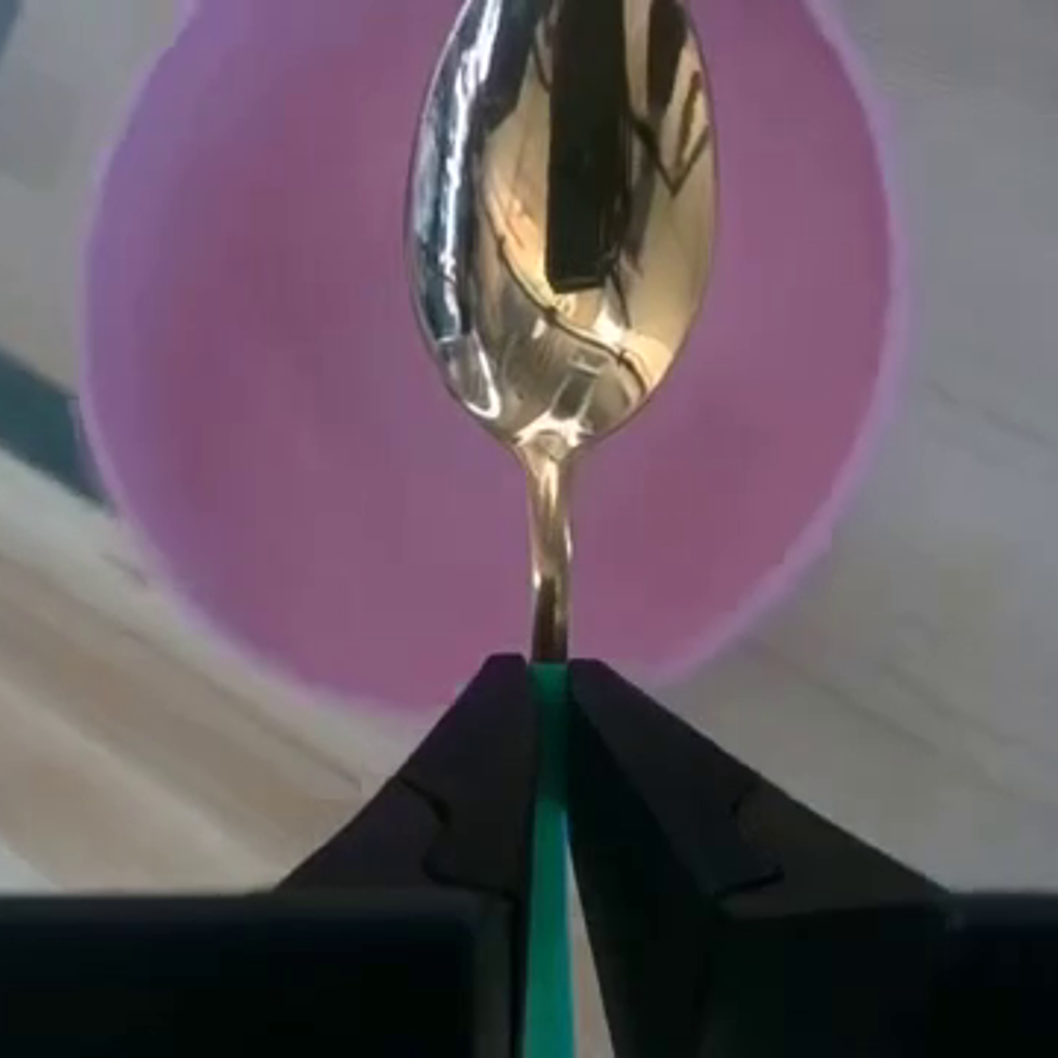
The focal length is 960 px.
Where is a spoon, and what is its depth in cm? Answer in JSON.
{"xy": [562, 174], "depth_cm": 10.8}
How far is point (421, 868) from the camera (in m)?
0.062
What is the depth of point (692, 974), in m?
0.063
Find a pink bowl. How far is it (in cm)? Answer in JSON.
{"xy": [315, 489], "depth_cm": 22.3}
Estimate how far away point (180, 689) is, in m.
0.265
